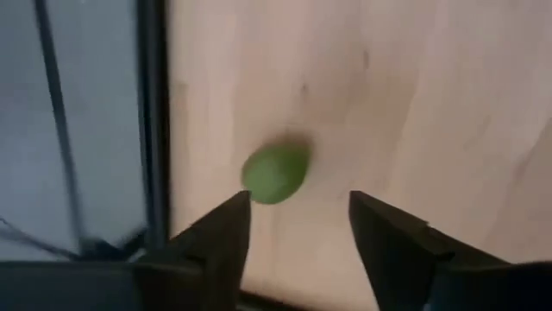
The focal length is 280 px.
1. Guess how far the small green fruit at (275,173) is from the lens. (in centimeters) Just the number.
21.0
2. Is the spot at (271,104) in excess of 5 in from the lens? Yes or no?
yes
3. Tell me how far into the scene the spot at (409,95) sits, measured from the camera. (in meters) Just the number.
0.209
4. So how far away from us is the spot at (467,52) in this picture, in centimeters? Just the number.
19.2
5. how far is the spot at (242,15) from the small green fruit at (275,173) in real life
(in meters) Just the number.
0.124
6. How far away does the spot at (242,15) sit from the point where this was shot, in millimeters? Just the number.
215
